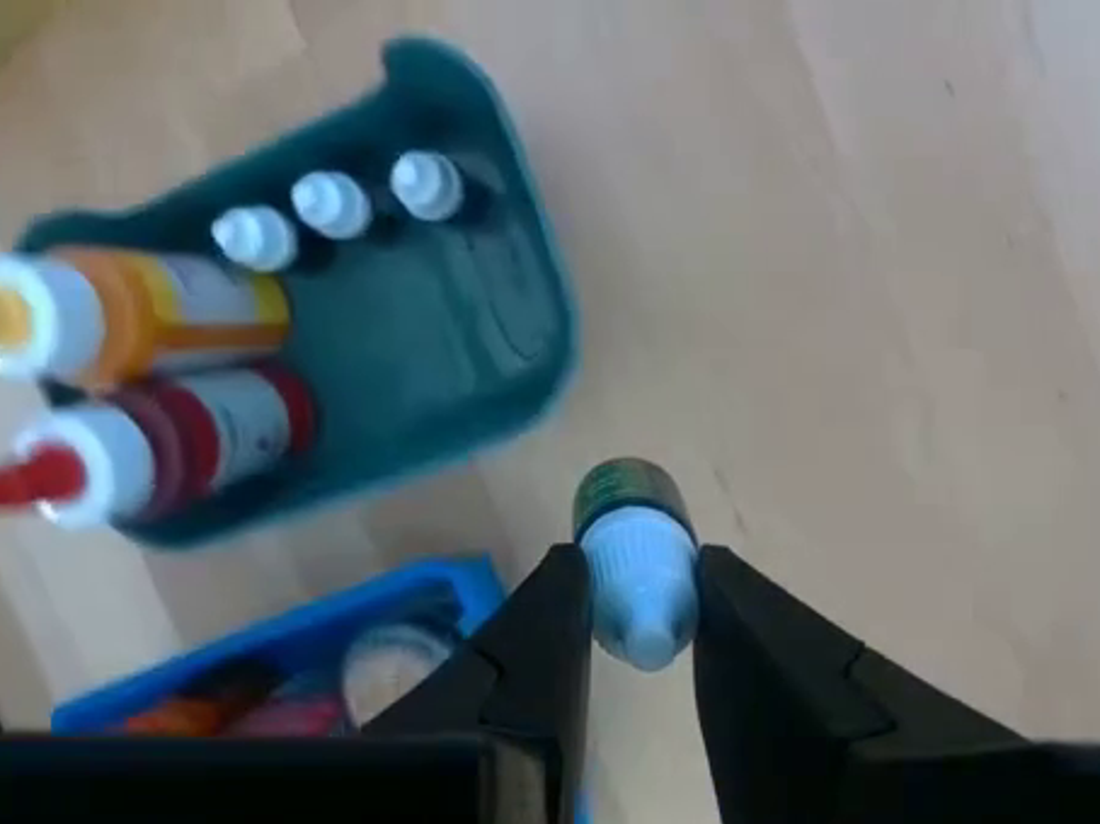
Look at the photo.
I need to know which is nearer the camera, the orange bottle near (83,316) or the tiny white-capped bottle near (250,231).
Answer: The orange bottle.
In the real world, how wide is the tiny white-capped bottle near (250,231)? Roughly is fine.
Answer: It's about 1 in across.
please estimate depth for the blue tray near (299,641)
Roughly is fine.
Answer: Looks like 10 in.
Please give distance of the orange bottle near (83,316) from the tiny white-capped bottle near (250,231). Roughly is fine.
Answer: That's roughly 2 in.
